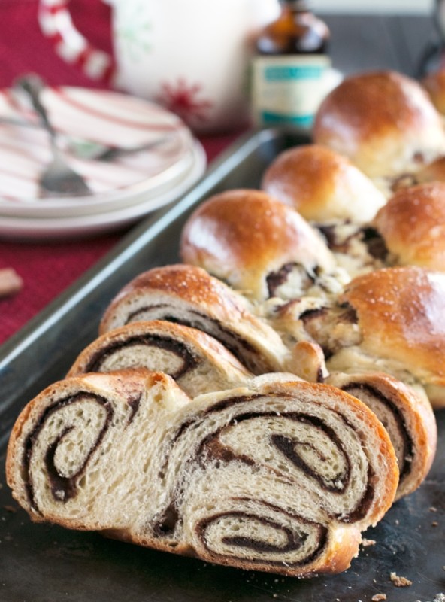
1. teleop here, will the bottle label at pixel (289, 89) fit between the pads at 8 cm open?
yes
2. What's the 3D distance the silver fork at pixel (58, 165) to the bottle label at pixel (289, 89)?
about 18.8 cm
